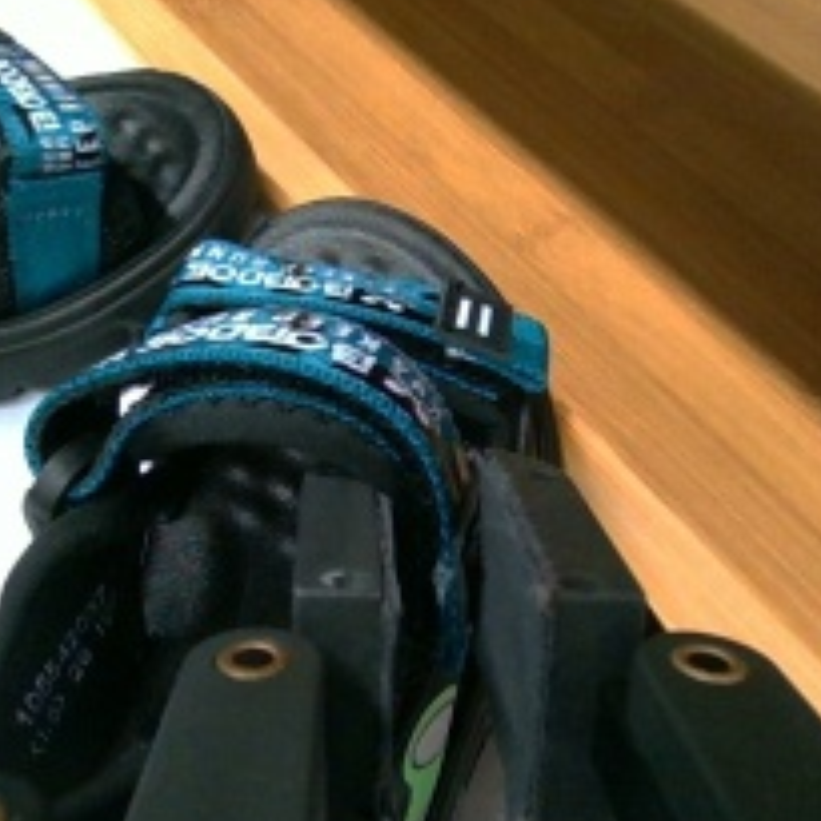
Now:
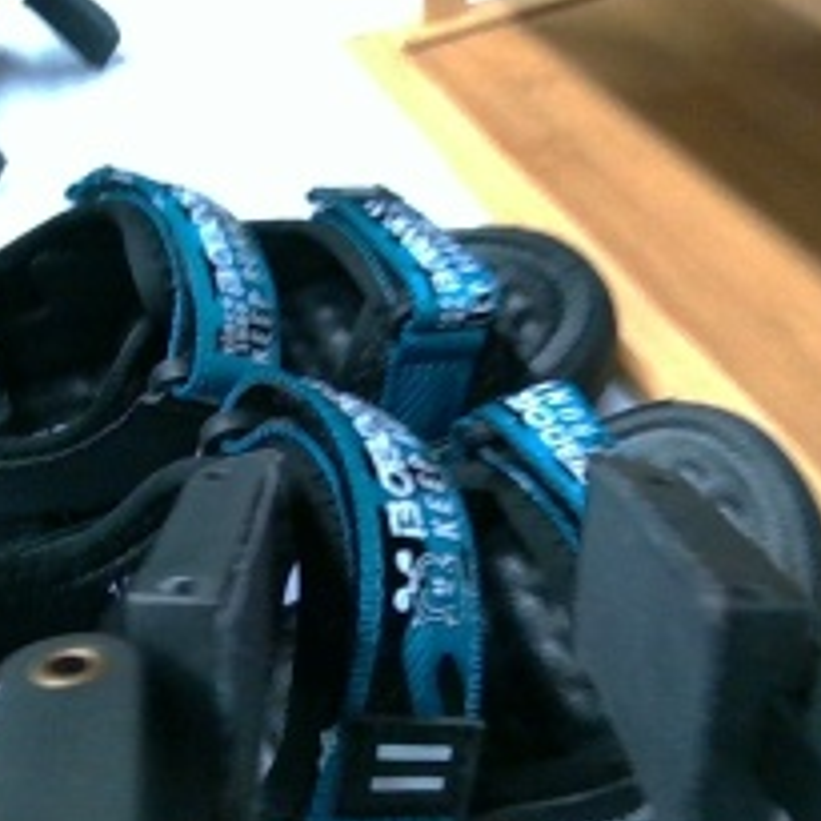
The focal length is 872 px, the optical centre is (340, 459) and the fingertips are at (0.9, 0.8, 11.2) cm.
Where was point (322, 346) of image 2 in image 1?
out of view
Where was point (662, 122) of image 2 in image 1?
out of view
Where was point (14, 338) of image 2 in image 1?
out of view
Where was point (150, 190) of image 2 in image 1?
out of view
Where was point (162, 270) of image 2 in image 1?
out of view
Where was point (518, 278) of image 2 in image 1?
[154, 121]
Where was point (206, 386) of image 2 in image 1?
out of view
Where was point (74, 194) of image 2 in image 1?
out of view
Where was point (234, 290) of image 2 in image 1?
out of view
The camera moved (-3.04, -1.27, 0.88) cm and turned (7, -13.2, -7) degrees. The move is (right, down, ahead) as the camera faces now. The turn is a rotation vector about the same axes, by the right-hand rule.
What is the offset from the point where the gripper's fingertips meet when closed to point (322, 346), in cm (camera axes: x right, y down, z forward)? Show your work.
Match in image 1: out of view, so can't triangulate
Estimated depth: about 20.4 cm
Right of the camera = (x - centre x) * depth / focal length = (322 - 340) * 20.4 / 872 = -0.4 cm
Down from the camera = (y - centre y) * depth / focal length = (346 - 459) * 20.4 / 872 = -2.6 cm
Offset = (right, down, depth) - fingertips = (-0.4, -2.6, 20.4) - (0.9, 0.8, 11.2) = (-1.3, -3.4, 9.2) cm
Would closing now pinch that exact spot? no
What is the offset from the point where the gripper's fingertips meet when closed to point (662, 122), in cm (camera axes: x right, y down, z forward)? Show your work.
Match in image 1: out of view, so can't triangulate
Estimated depth: about 29.9 cm
Right of the camera: about 11.1 cm
Down from the camera: about -11.7 cm
Offset = (right, down, depth) - fingertips = (11.1, -11.7, 29.9) - (0.9, 0.8, 11.2) = (10.2, -12.5, 18.7) cm
Would closing now pinch that exact spot? no
